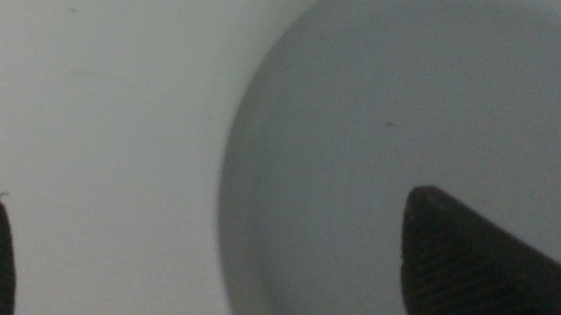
[INFO] the grey-blue bowl at pixel 441,106 left/right from fingers: 3.5 inches right
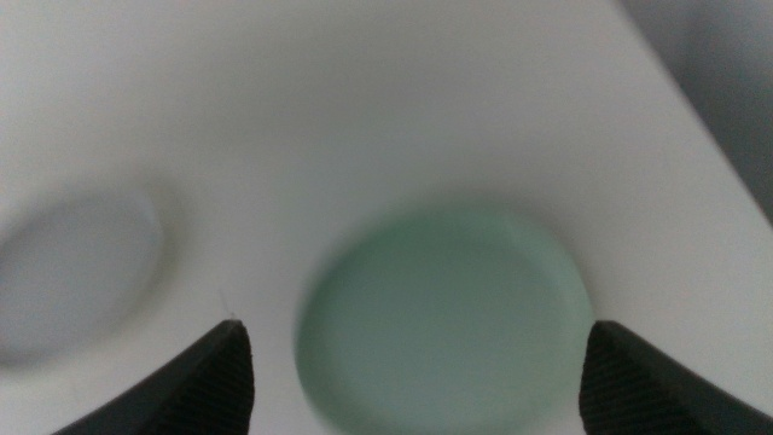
[INFO] the mint bowl at pixel 446,317 left/right from fingers: 1.3 inches right
